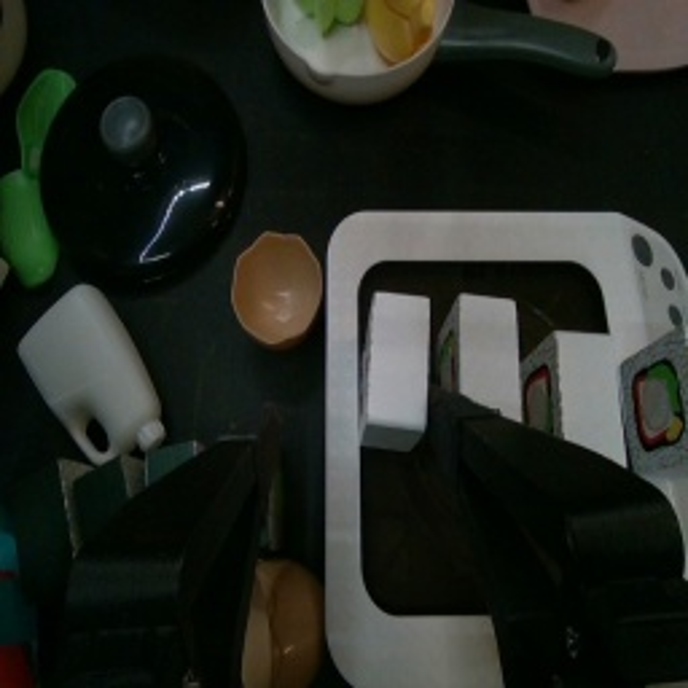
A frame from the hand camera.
Depth of the white tray at pixel (358, 511) from the viewer? Tell me briefly.
Depth: 16.8 cm.
What depth does the camera see pixel (184, 243) at? Tell me briefly.
It's about 21.9 cm away.
Please tell me the depth of pixel (334, 649) as seen from the camera. Tell me briefly.
15.5 cm.
Of the two, pixel (458, 331) and pixel (197, 157), which one is farther back? Tell me briefly.
Pixel (197, 157) is the more distant one.
